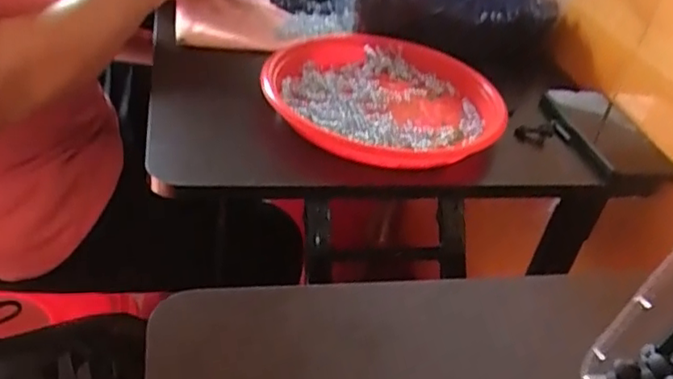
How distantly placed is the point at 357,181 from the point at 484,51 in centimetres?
32.3

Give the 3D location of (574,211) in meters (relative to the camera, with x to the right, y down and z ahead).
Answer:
(0.242, 0.023, 0.650)

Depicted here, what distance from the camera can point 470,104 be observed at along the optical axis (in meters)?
0.682

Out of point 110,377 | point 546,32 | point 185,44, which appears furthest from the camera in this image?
point 546,32

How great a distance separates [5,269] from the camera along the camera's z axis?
711 mm

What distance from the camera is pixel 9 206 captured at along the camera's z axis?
0.683 metres

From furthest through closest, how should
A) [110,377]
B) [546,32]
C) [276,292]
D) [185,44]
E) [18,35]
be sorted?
[546,32], [185,44], [110,377], [18,35], [276,292]

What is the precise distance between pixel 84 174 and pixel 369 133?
0.348 meters

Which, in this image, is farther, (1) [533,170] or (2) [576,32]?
(2) [576,32]

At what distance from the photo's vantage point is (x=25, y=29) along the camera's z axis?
1.812ft

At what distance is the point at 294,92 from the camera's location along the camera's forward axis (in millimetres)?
647

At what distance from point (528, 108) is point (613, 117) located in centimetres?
10.6

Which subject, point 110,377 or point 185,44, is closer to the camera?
point 110,377

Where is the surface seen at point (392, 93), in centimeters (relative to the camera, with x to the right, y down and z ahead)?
(5.8, -10.0, 66.5)

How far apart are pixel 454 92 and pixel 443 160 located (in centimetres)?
15.2

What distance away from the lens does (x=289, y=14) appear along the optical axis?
787mm

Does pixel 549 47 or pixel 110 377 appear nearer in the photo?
pixel 110 377

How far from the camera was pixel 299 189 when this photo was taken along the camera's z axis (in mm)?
543

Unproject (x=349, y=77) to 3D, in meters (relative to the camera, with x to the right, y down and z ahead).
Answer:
(0.014, -0.119, 0.677)

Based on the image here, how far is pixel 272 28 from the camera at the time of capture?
0.772 metres

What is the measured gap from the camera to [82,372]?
0.633m

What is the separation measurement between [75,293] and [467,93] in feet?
1.791

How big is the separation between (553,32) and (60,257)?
2.126ft
